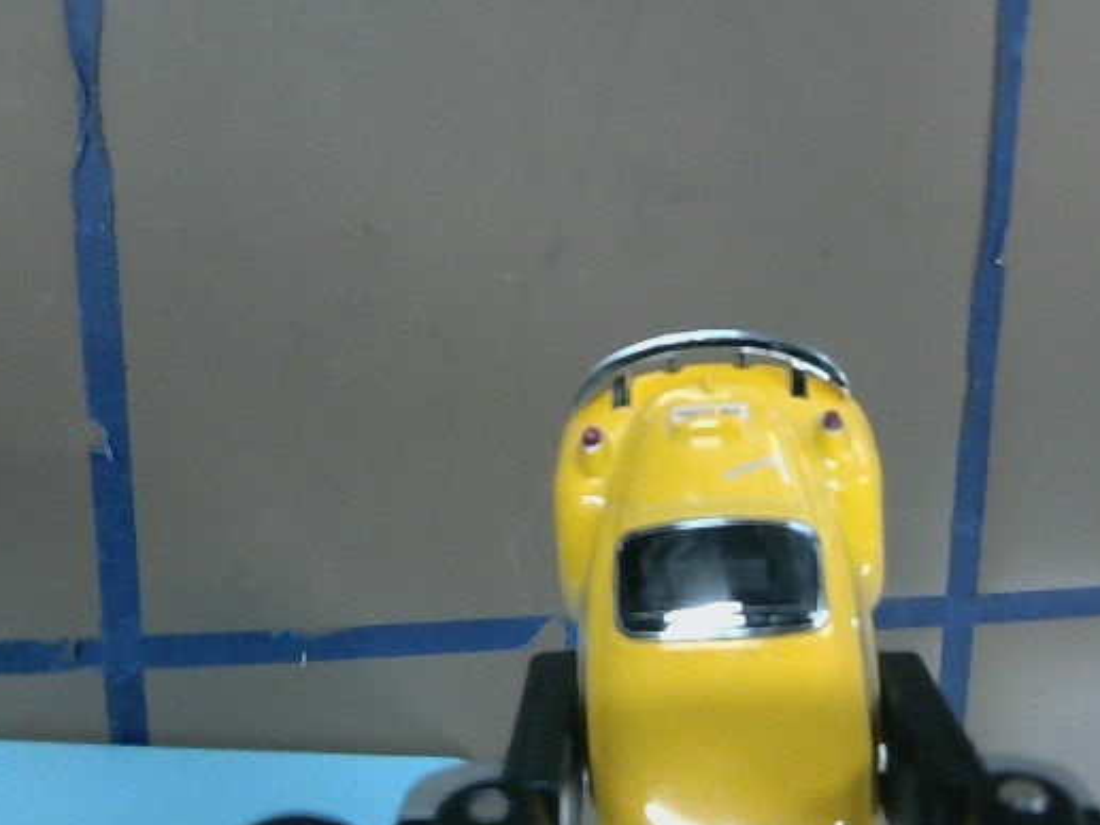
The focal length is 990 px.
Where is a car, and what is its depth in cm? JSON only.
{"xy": [720, 483], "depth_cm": 12.9}
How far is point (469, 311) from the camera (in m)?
0.262
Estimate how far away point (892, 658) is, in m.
0.151
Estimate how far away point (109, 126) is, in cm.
24.2
